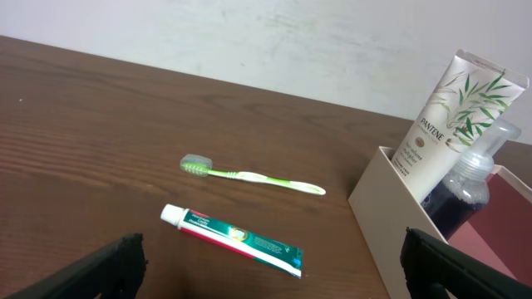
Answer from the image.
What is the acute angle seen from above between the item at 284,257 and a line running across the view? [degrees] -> about 14 degrees
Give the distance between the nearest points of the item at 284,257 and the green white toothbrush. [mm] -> about 69 millimeters
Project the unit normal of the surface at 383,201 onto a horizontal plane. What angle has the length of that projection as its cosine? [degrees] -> about 3 degrees
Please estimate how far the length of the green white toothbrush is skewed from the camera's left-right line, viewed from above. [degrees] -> about 4 degrees
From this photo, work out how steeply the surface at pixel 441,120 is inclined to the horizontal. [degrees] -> about 77 degrees
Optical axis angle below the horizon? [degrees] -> about 34 degrees
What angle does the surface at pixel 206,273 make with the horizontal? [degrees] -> about 0 degrees
